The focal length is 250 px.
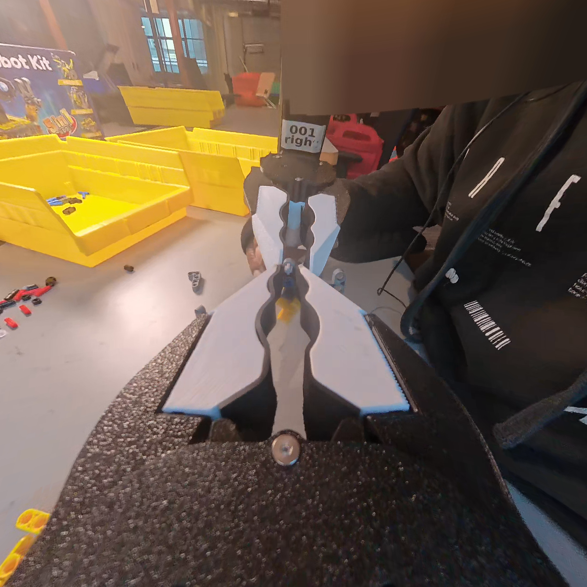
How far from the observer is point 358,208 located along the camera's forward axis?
0.347 meters

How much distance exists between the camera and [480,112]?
0.265 meters

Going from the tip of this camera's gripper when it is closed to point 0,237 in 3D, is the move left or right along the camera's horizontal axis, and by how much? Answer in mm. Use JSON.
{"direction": "left", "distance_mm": 414}

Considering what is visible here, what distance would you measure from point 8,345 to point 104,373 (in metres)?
0.101

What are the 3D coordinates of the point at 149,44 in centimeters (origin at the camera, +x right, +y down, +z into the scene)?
(-187.9, -324.7, 321.1)

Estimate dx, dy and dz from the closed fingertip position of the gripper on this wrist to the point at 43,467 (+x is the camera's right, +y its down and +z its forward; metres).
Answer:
(-0.158, 0.124, 0.003)

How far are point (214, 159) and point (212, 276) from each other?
211mm

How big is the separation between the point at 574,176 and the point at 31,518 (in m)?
0.365

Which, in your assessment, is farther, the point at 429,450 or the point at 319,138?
the point at 319,138

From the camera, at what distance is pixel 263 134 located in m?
0.882

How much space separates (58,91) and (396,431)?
77.0 centimetres

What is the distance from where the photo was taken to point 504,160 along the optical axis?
0.210 metres

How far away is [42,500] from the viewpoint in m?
0.143

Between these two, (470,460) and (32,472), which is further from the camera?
(32,472)

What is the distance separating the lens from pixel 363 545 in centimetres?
4.0

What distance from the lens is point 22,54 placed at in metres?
0.426

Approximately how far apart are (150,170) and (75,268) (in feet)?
0.695

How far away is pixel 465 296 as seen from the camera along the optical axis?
21.3 centimetres

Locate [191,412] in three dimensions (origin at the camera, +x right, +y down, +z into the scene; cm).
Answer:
(-2.6, 3.1, 6.3)

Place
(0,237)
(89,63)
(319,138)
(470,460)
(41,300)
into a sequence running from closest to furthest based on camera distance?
1. (470,460)
2. (319,138)
3. (41,300)
4. (0,237)
5. (89,63)

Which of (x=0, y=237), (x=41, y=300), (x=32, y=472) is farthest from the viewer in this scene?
(x=0, y=237)

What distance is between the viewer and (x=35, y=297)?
271 mm

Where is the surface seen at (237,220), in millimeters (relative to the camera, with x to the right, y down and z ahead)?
(-102, -132, 447)

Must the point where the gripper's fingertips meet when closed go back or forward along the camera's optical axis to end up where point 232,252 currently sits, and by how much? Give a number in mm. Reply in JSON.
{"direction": "forward", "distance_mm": 211}

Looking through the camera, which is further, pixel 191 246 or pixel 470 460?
pixel 191 246

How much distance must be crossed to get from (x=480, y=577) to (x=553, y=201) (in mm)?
212

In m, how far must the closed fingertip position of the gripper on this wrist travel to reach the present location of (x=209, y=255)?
0.239
